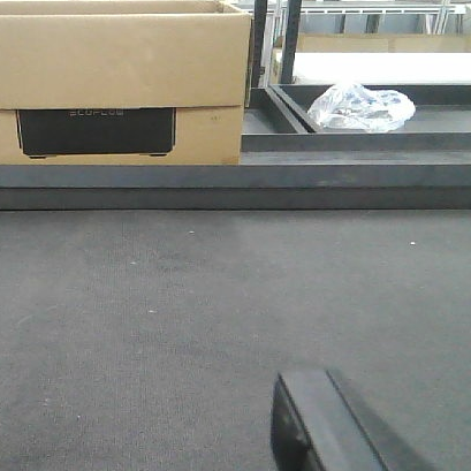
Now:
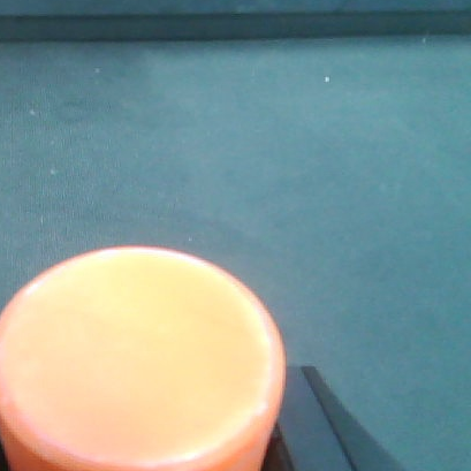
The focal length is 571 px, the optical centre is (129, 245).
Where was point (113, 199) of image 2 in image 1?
[208, 337]
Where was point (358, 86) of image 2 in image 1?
[447, 250]
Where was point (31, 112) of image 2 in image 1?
[132, 263]
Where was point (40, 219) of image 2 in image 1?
[139, 351]
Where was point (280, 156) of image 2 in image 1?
[373, 306]
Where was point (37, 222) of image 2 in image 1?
[136, 354]
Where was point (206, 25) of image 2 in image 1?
[291, 197]
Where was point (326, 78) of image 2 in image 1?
[412, 243]
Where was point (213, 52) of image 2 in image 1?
[299, 219]
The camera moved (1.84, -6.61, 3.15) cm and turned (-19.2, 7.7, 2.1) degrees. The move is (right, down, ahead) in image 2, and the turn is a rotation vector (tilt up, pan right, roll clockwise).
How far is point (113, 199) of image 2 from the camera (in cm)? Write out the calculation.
Match in image 1: (208, 337)
Lens distortion: small
With the camera's turn undone = (208, 337) rotated by (19.2, -7.7, -2.1) degrees = (130, 142)
Parallax in y = 142 - 199 = -57 px
Pixels from centre = 142 - 245 = -103 px
Depth = (focal length * move down - pixels from centre * move ahead) / parallax = (571 * (-6.61) - (-103) * 3.15) / (-57) = (-3774.31 - (-324.45)) / (-57) = -3449.86 / (-57) = 60.5 cm
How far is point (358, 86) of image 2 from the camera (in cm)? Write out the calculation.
Match in image 1: (447, 250)
Lens distortion: too large to triangulate
Depth ~ 78.1 cm
